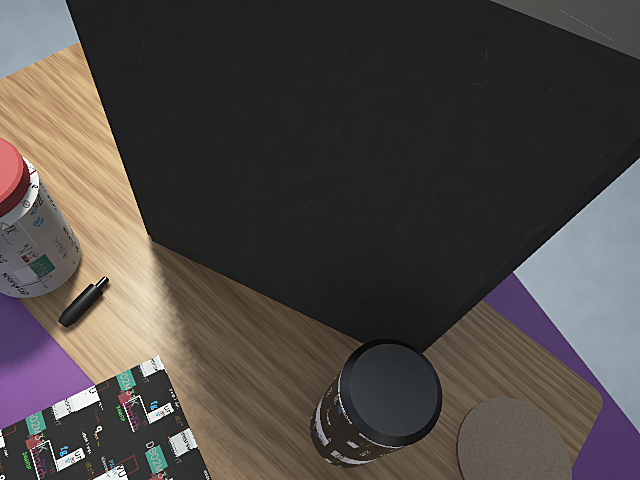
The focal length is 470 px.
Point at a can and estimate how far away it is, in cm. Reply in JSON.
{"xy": [376, 404], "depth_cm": 23.0}
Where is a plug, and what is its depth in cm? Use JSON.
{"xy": [82, 303], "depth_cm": 35.8}
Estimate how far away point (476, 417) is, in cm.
36.4
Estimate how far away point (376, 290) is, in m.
0.306
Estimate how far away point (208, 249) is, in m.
0.368
